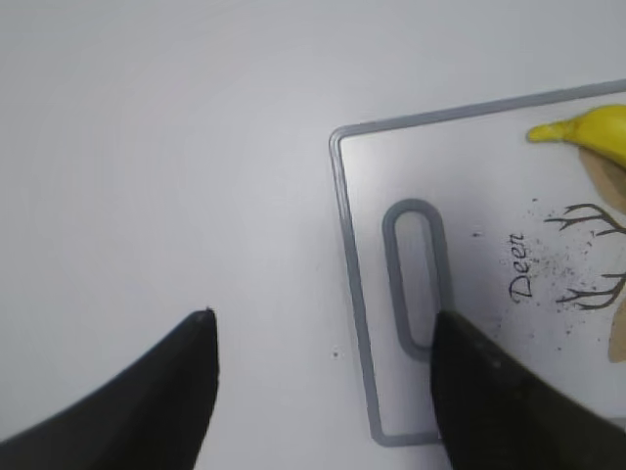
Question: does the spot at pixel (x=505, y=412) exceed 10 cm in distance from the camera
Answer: no

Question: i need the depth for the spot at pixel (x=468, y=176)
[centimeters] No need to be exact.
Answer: 32

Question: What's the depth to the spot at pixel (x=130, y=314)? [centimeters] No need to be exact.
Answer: 36

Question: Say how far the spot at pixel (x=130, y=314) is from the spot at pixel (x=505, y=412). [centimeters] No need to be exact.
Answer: 33

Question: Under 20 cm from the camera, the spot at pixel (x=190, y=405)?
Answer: yes

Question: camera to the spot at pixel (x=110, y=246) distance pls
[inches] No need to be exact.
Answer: 14

